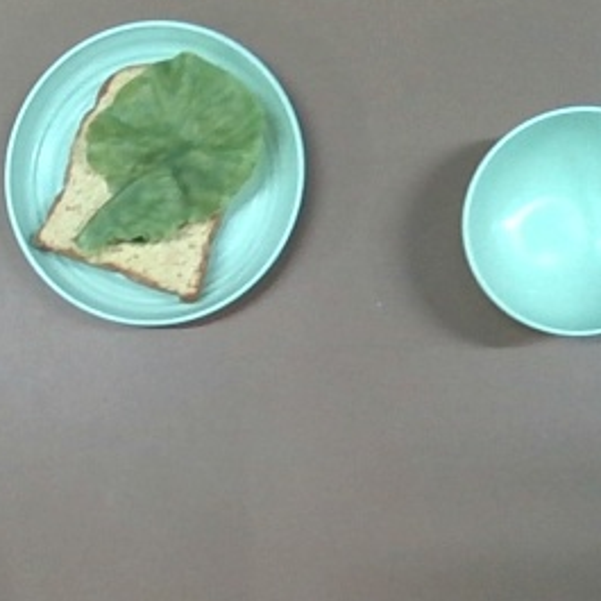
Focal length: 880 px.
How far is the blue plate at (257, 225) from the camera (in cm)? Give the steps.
True size: about 20.1 cm
Edges: (155, 21), (155, 325)
Apparent size = 325 - 21 = 304 px
Distance from the camera = focal length * true size / apparent size = 880 * 20.1 / 304 = 58.2 cm
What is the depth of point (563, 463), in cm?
57.6
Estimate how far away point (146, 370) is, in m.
0.61
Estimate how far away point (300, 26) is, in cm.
58.3
